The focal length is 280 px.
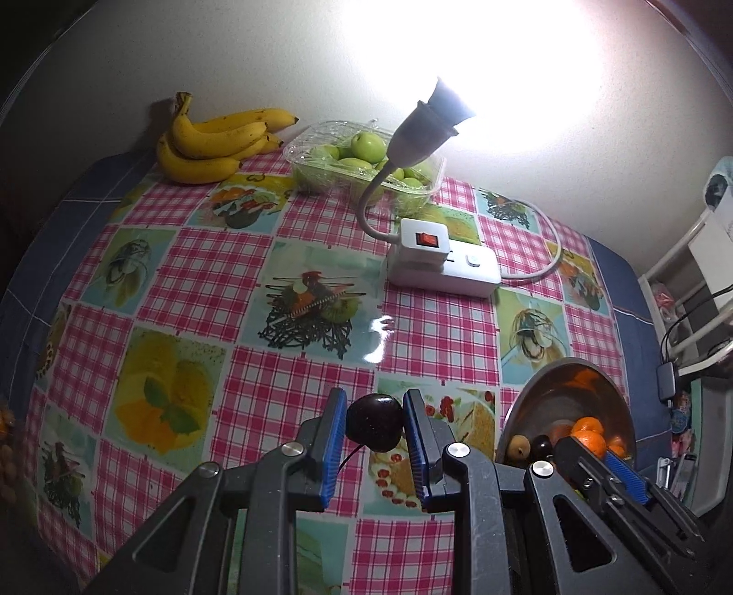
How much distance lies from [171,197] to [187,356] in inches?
9.61

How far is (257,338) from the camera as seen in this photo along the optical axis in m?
0.226

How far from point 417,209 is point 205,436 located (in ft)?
1.004

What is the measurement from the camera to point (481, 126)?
1.045ft

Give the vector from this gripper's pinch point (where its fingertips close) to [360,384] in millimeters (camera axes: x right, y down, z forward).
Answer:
(-9, 16, 94)

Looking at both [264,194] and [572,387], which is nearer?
[572,387]

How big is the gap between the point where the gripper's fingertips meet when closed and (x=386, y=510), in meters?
0.121

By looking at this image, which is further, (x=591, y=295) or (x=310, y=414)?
(x=591, y=295)

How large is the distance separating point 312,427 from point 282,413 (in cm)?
12.6

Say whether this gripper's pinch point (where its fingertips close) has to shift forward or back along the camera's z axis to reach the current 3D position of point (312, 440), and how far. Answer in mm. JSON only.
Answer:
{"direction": "back", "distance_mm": 46}

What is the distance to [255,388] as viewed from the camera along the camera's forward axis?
20.7cm

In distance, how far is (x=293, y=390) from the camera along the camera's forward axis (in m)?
0.212

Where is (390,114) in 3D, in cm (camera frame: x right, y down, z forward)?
(2.7, -30.0, 32.5)

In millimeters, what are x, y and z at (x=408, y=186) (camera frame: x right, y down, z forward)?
(44, -160, 302)

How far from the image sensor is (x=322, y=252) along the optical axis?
275 mm

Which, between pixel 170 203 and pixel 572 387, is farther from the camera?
pixel 170 203

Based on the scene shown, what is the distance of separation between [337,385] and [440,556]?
0.565 ft

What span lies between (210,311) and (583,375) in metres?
0.386

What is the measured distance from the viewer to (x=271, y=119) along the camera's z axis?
294 mm

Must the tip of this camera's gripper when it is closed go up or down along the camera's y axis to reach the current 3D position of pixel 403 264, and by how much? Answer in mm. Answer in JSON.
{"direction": "up", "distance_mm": 87}

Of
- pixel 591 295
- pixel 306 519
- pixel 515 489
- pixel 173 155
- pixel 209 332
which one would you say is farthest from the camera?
pixel 591 295

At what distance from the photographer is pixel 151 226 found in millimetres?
256

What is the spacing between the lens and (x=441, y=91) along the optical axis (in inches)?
5.22

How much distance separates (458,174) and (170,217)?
16.58 inches

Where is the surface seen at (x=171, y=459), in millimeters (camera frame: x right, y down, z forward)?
(-162, 111, 164)

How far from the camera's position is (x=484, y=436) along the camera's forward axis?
0.220 metres

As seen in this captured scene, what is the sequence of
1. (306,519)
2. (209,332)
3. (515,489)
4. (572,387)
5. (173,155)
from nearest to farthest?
(515,489), (306,519), (209,332), (572,387), (173,155)
